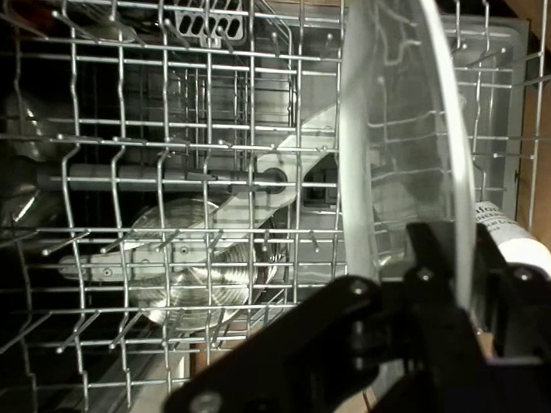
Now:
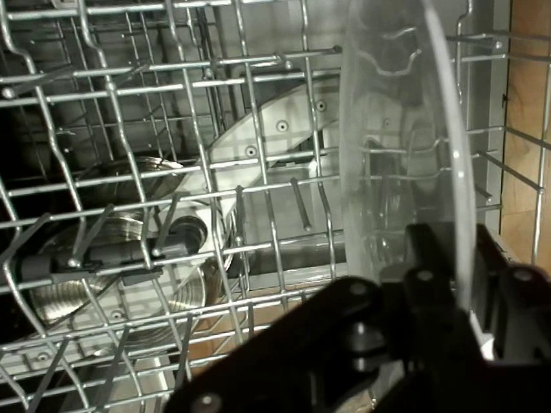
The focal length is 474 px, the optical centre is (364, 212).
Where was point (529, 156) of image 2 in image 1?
hidden
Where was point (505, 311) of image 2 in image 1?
on the gripper
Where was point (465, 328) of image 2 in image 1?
on the gripper
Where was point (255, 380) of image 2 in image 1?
on the gripper
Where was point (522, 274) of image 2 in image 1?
on the gripper
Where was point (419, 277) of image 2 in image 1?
on the gripper
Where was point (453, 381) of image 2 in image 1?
on the gripper
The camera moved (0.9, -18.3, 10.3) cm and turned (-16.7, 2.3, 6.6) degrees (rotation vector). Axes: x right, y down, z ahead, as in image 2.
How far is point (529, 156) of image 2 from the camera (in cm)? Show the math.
Same point in image 1: hidden, so can't triangulate
Estimated depth ≈ 106.0 cm
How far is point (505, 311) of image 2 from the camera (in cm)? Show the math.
Same point in image 1: it moves with the camera, so can't triangulate
Estimated depth ≈ 12.7 cm
